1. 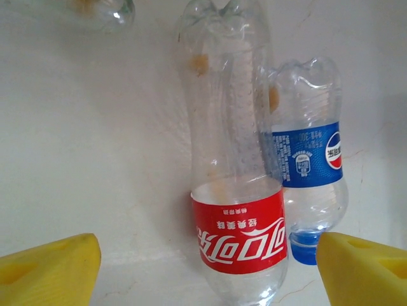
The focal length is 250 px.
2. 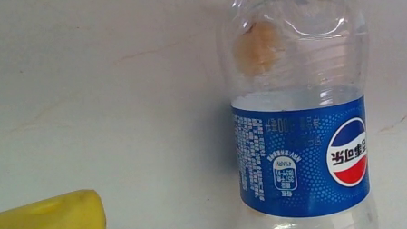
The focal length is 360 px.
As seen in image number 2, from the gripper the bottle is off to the right.
